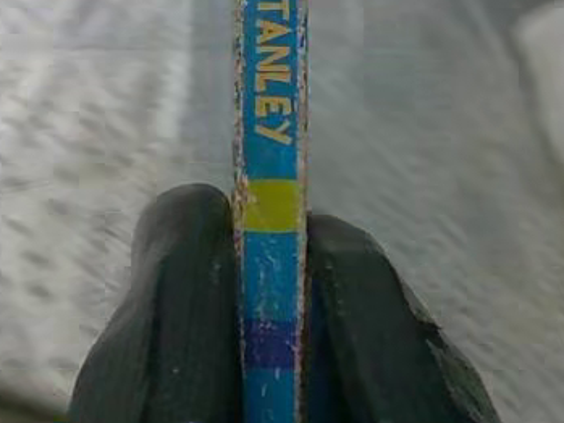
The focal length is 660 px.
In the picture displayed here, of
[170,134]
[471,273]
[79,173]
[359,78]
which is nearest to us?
[79,173]

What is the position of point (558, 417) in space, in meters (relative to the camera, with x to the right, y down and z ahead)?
(0.145, 0.109, 0.369)

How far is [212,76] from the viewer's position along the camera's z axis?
1.391ft

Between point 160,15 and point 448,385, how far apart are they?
1.388 ft

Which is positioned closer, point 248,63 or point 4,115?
point 248,63

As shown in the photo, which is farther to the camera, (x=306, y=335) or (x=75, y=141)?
(x=75, y=141)

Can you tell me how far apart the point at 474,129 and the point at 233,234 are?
0.528m

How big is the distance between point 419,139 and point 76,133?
276mm

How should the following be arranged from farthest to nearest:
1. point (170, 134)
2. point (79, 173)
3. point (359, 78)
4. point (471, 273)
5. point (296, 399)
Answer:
1. point (359, 78)
2. point (471, 273)
3. point (170, 134)
4. point (79, 173)
5. point (296, 399)

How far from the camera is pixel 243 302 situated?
71 millimetres

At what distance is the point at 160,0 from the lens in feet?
1.508

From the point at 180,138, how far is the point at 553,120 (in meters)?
0.396

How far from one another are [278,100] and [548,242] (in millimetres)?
471

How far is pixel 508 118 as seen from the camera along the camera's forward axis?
0.633 meters

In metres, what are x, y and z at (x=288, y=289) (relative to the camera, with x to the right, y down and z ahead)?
(0.001, 0.008, 0.071)

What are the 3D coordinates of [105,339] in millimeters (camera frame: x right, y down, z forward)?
(-18, 13, 67)

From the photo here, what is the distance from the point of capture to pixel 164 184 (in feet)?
1.094

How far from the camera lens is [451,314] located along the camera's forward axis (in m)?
0.381

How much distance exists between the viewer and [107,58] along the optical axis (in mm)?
384

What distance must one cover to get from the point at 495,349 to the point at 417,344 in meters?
0.336

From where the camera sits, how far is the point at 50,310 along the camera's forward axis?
0.835ft

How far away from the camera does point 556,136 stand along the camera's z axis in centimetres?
61.2

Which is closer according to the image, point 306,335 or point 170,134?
point 306,335
